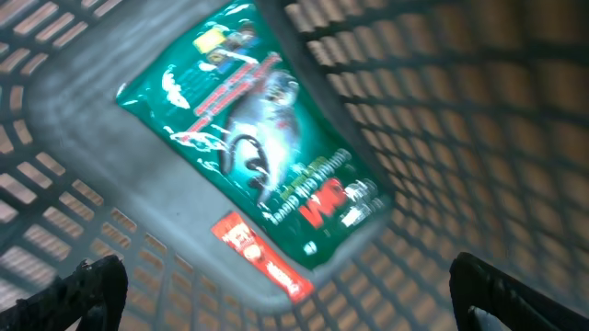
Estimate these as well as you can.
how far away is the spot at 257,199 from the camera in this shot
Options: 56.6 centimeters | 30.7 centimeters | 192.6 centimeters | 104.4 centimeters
30.7 centimeters

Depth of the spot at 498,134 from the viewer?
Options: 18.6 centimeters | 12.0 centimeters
18.6 centimeters

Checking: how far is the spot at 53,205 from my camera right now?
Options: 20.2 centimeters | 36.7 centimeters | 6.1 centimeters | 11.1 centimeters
20.2 centimeters

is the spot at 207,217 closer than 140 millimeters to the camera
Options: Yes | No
No

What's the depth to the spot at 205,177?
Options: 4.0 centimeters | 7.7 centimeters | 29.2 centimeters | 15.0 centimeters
29.2 centimeters

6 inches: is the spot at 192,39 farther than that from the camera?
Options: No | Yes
Yes

